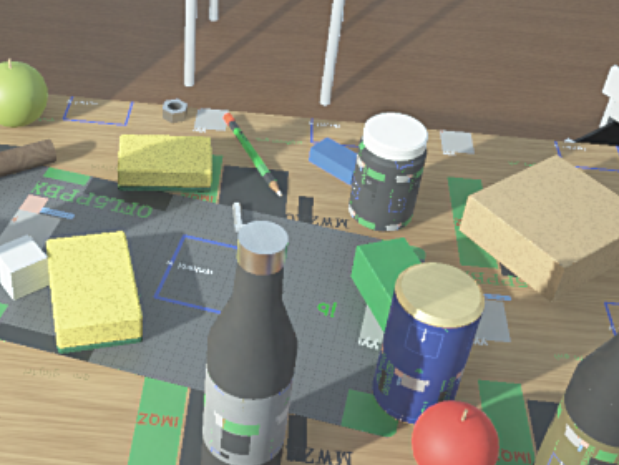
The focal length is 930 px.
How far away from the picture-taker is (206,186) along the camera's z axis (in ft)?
3.07

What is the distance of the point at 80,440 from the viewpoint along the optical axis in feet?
2.32

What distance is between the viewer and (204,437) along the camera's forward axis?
66.8 cm

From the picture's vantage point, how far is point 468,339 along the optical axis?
2.286 ft

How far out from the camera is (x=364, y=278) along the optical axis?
843 mm

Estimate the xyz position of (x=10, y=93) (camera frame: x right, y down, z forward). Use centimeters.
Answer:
(-31.0, -14.4, 94.4)

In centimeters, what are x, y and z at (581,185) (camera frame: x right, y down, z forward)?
(26.7, -4.7, 94.2)

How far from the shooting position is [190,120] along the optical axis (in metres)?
1.03

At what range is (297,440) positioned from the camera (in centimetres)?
73.0

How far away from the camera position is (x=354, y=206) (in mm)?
920

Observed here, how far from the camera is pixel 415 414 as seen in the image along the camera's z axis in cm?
74.1

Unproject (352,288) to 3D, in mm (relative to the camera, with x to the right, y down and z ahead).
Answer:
(39, 51, 863)
